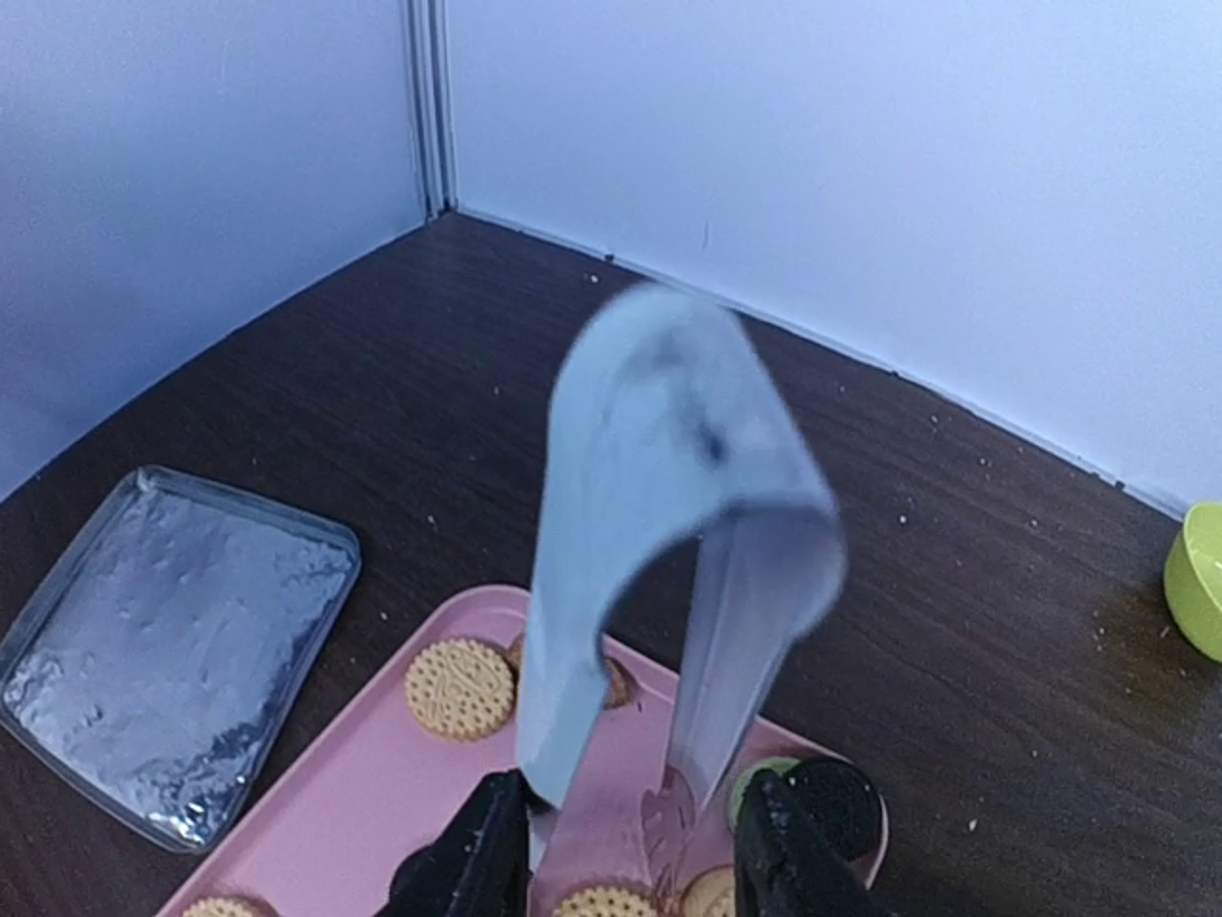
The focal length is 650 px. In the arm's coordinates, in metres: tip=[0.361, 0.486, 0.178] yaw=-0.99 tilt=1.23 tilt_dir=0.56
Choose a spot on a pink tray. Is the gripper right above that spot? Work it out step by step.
Pink tray: at (375, 788)
Where the gripper would land: (612, 911)
Error right in the image ~ -0.098 m
Error up in the image ~ 0.044 m
Image right, in the arm's axes = (cos(yaw), sin(yaw)) = (cos(-0.99), sin(-0.99)) = (0.549, -0.836)
Image up, in the arm's axes = (-sin(yaw), cos(yaw)) = (0.836, 0.549)
Move = error right * image right + error up * image up = -0.098 * (0.549, -0.836) + 0.044 * (0.836, 0.549) = (-0.017, 0.106) m
New position = tip + move = (0.361, 0.486) + (-0.017, 0.106) = (0.344, 0.592) m
Length of the move = sqrt((-0.017)**2 + 0.106**2) = 0.107 m
Lined up (within 0.02 m)? 0.107 >= 0.02, so no
